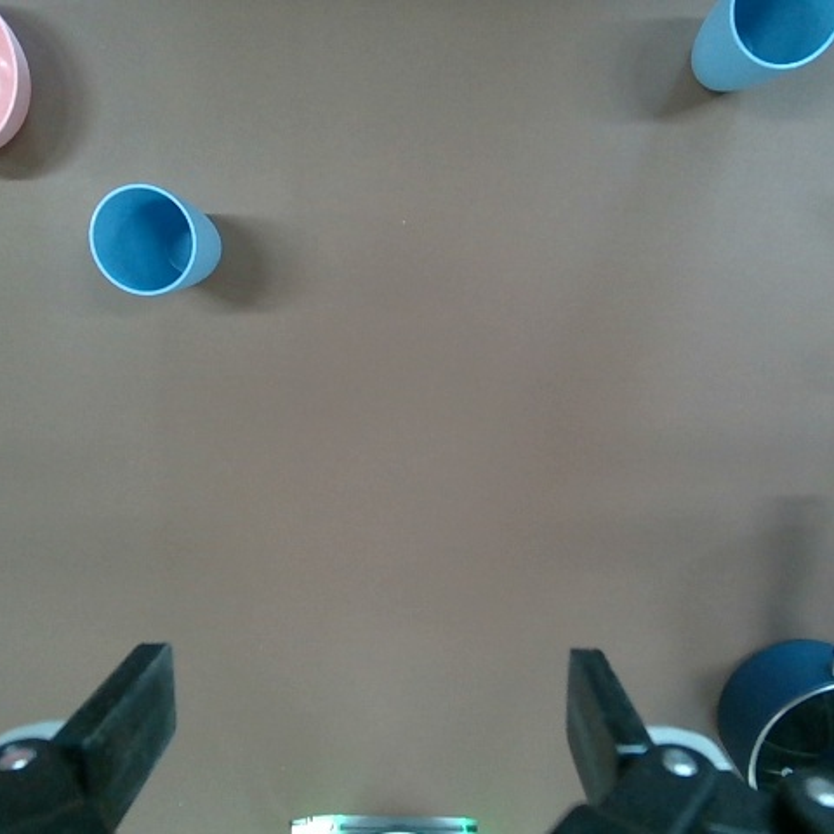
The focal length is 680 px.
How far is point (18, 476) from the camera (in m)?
0.635
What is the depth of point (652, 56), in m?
0.552
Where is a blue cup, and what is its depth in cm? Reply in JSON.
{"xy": [805, 26], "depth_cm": 49.2}
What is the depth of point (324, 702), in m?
0.682
